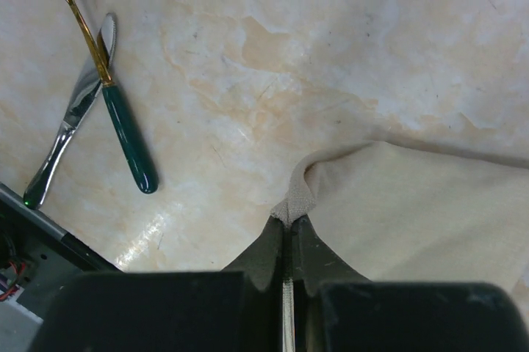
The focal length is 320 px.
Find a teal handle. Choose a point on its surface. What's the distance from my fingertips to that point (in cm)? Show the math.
Where the fingertips would meet: at (290, 217), depth ≈ 14.9 cm
Teal handle: at (128, 132), depth ≈ 22.8 cm
Forward = object depth - fingertip depth = 22.8 - 14.9 = 7.9 cm
Right of the fingertips ≈ -11.7 cm
Down from the fingertips ≈ -5.1 cm
Total distance = √(forward² + right² + down²) = √(7.9² + (-11.7)² + (-5.1)²) = 15.0 cm
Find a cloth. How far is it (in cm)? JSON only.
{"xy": [426, 216], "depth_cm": 23.4}
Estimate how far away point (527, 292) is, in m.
0.26
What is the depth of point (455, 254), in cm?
24.5
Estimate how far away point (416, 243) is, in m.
0.25
